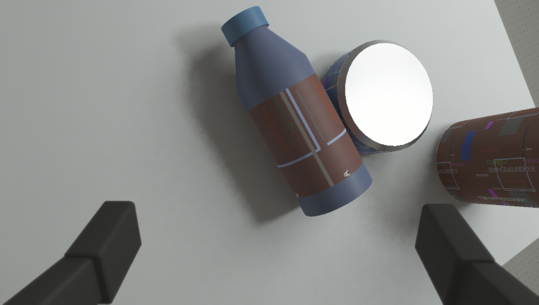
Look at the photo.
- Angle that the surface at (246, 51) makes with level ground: 52°
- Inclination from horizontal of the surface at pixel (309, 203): 70°
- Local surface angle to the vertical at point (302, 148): 54°
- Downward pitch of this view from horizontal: 70°
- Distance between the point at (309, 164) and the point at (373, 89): 81 mm
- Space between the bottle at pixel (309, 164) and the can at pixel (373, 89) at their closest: 4 mm
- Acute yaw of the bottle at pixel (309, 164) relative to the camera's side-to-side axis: 59°
